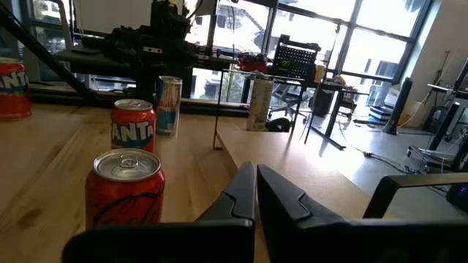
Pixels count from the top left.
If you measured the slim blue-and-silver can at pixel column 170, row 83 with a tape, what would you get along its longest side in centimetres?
14 cm
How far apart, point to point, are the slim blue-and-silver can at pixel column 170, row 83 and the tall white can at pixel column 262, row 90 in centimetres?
25 cm
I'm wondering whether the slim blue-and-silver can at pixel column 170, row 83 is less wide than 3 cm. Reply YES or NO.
NO
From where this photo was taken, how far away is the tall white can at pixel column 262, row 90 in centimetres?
65 cm
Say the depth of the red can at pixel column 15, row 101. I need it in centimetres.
49 cm
